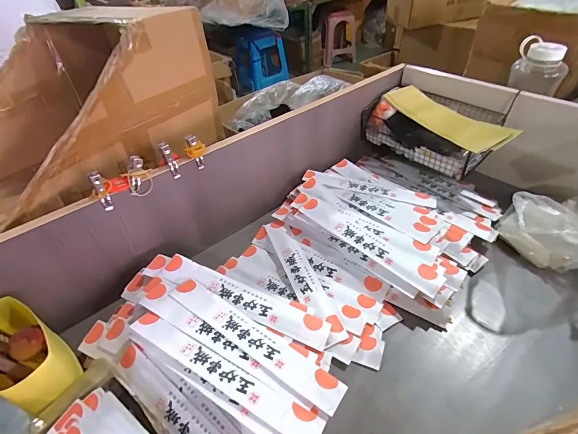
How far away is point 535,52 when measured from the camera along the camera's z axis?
69.3cm

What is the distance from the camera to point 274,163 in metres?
0.670

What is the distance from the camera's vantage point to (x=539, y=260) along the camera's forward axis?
575 millimetres

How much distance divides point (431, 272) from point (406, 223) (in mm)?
111

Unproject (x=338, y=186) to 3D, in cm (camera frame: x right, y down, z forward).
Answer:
(10.6, -6.5, 69.8)

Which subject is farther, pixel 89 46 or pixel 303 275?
pixel 89 46

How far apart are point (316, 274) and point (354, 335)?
132 millimetres

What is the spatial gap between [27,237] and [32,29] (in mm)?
542

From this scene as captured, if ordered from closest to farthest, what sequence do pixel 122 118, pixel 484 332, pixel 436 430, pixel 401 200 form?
pixel 436 430 < pixel 484 332 < pixel 122 118 < pixel 401 200

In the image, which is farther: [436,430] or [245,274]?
[245,274]

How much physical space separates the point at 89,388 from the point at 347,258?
1.378 feet

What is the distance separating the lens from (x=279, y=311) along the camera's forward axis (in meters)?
0.504

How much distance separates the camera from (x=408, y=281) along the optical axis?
20.43 inches

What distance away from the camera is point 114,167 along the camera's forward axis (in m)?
0.578

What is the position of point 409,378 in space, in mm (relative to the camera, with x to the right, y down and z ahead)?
(171, 229, 462)

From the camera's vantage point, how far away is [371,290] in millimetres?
551

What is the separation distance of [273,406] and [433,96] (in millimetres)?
746

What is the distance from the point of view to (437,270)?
1.722 ft

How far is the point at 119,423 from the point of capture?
37.7cm

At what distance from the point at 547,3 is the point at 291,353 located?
1413mm

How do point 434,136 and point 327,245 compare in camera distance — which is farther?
point 434,136

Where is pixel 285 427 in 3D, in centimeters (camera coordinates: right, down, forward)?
(-0.4, 23.5, 36.4)

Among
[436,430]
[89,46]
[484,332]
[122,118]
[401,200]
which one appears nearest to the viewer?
[436,430]
